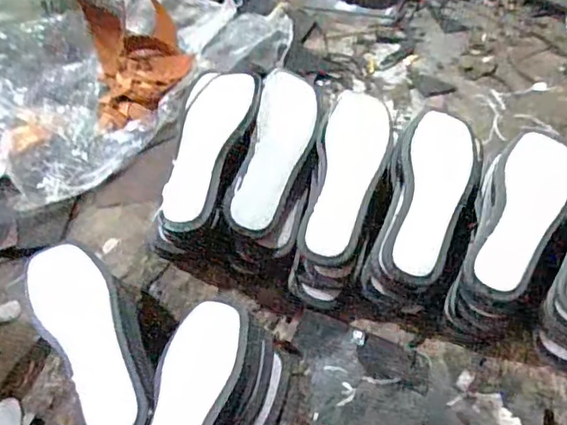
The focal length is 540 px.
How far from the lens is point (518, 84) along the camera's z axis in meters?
0.837

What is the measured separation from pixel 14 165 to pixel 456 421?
64.4 centimetres

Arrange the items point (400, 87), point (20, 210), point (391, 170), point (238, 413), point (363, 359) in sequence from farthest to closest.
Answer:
point (400, 87), point (20, 210), point (391, 170), point (363, 359), point (238, 413)

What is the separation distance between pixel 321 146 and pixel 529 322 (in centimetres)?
30.2

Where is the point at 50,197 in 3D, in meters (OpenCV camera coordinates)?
(-0.328, -0.021, 0.754)

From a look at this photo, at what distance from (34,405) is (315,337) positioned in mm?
310

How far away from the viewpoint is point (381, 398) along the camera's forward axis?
0.559m

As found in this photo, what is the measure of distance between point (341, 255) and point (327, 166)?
11.3 cm

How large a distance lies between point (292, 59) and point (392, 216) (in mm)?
372

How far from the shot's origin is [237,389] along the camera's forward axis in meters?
0.503

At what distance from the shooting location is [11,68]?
78.5 centimetres

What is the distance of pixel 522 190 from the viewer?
1.986 ft

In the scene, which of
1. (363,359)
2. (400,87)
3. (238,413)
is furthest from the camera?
(400,87)

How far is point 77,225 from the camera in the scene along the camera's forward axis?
2.420 ft

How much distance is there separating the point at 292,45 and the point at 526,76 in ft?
1.226

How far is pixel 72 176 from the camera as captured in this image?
769mm

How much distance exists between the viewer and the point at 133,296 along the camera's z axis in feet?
2.039

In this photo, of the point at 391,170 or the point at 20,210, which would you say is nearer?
the point at 391,170

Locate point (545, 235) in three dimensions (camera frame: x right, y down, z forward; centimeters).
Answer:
(28.1, 2.4, 57.4)

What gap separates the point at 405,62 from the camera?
2.845 ft

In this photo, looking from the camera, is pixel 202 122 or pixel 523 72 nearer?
pixel 202 122

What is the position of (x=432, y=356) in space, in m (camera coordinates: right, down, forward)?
(0.163, 0.157, 0.585)
